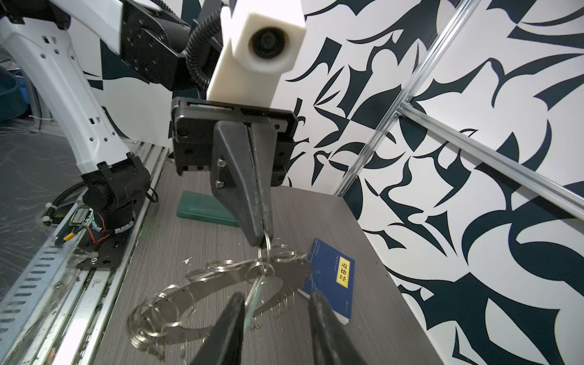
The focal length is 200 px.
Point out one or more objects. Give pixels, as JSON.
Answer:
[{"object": "small ring", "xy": [264, 267]}]

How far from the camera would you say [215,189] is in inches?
6.83

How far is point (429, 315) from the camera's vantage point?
1.874ft

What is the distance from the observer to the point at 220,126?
0.457ft

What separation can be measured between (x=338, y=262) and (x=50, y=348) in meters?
0.567

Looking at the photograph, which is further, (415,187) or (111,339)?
(415,187)

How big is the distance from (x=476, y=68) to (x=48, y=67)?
925mm

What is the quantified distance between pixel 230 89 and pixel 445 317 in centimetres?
72.8

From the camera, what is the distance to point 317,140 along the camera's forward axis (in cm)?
79.4

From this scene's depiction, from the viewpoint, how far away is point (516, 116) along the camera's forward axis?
0.481 m

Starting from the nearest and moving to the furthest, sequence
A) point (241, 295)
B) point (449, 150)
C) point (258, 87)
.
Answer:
point (241, 295)
point (258, 87)
point (449, 150)

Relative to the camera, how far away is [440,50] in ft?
2.130

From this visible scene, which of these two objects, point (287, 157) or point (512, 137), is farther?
point (512, 137)

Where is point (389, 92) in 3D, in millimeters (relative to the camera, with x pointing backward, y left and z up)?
(-732, -396, 312)

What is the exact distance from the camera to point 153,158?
623 millimetres

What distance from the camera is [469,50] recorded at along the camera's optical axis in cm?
59.1

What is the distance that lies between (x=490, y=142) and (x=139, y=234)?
857mm

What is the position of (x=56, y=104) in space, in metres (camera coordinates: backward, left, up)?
(-0.300, 0.327, 0.112)
